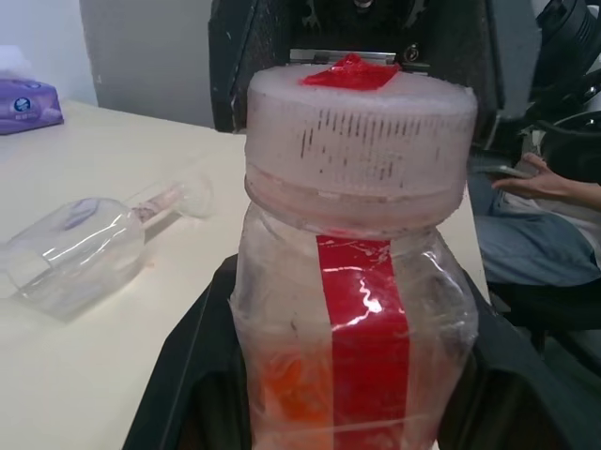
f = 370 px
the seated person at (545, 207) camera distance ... 92.6 centimeters
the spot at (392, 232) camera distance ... 6.0 centimeters
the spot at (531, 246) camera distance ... 88.6 centimeters
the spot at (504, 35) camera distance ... 6.3 centimeters
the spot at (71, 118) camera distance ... 67.7 centimeters
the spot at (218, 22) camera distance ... 6.7 centimeters
